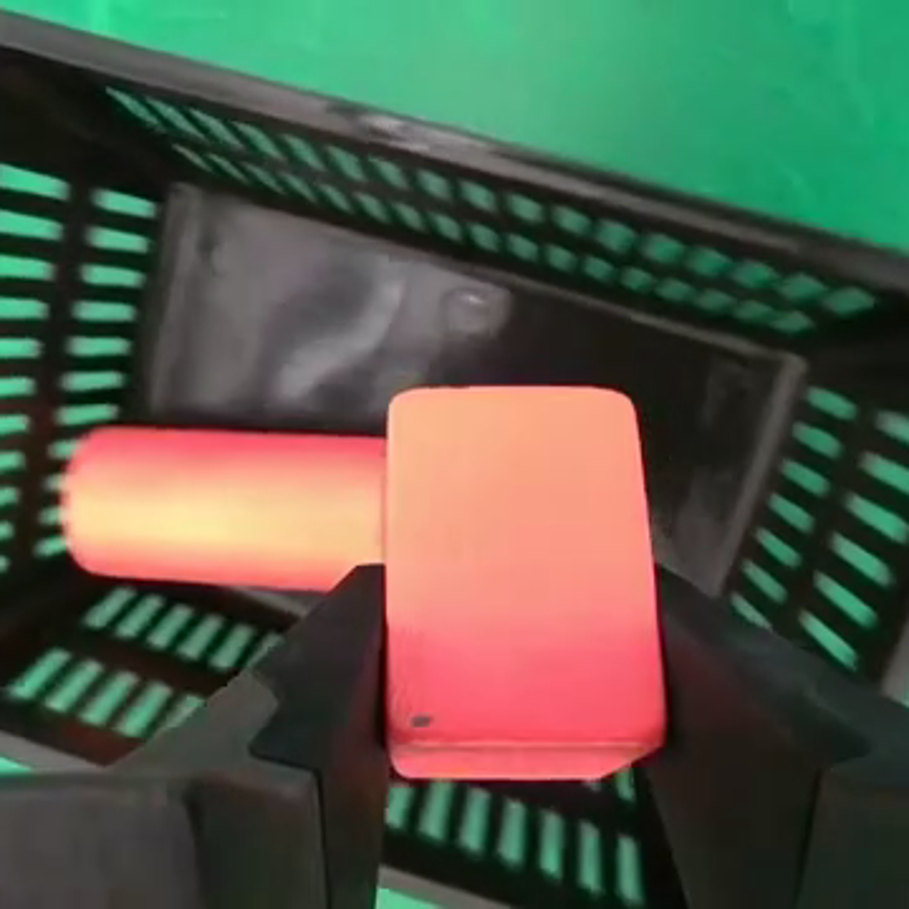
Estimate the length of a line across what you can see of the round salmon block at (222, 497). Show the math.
True size: about 3.4 cm
Edge pixels: (219, 584), (225, 433)
Apparent size = sqrt((225 - 219)^2 + (584 - 433)^2) = 151 px
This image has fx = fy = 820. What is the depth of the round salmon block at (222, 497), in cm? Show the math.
Distance from the camera = focal length * true size / apparent size = 820 * 3.4 / 151 = 18.5 cm
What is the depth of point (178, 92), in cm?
13.7
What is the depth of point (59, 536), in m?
0.183
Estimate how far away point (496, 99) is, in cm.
17.9
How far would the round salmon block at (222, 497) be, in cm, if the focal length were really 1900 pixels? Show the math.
Distance from the camera = focal length * true size / apparent size = 1900 * 3.4 / 151 = 42.8 cm
